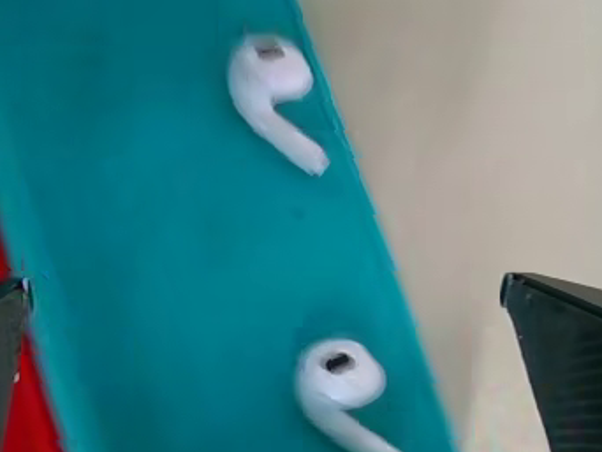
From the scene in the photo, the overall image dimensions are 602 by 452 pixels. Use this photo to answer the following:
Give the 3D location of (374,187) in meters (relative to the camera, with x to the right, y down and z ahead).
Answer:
(0.020, -0.011, 0.201)

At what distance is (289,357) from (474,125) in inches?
3.41

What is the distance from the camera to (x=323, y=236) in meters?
0.20

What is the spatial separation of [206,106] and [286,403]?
0.09 metres

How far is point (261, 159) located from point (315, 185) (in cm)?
1.7

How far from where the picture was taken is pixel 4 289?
0.10m

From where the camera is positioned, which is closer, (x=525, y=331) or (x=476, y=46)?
(x=525, y=331)

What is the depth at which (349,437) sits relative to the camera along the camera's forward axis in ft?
0.58

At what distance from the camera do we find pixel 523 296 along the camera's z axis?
0.336 feet

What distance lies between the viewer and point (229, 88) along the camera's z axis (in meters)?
0.20

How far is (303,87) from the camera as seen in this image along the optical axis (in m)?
0.20

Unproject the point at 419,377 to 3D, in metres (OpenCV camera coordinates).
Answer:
(0.032, 0.041, 0.190)

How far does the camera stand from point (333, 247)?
0.20m

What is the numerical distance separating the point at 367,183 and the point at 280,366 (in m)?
0.06

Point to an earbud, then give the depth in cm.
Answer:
(351, 400), 18.1 cm

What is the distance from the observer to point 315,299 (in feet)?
0.63

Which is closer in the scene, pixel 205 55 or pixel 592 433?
pixel 592 433

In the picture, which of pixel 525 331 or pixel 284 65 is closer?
pixel 525 331
